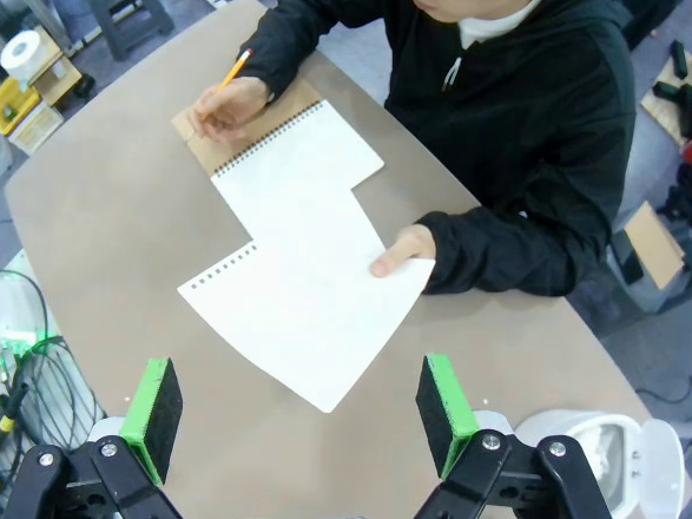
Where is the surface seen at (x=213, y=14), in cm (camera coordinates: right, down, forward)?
(-24.5, -46.1, 68.8)

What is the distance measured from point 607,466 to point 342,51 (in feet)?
5.757

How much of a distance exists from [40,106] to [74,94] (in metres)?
0.229

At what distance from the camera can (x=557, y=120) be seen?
440mm

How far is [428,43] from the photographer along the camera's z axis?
523 mm

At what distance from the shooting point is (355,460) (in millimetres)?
493

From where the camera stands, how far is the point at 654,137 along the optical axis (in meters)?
1.594

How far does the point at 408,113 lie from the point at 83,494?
0.675 metres

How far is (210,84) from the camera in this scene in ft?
2.105

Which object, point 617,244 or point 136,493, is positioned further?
point 617,244

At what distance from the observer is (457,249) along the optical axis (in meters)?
0.461

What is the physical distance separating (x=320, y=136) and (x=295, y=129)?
0.039 metres

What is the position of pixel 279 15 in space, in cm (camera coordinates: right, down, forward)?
(-10.0, -37.8, 58.6)

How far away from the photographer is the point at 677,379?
1287 mm

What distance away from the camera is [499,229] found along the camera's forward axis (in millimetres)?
487

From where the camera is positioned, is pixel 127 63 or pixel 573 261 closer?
pixel 573 261

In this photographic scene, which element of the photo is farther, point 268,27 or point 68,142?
point 68,142

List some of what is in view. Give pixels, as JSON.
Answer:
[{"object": "loose sheet", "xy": [302, 297]}]
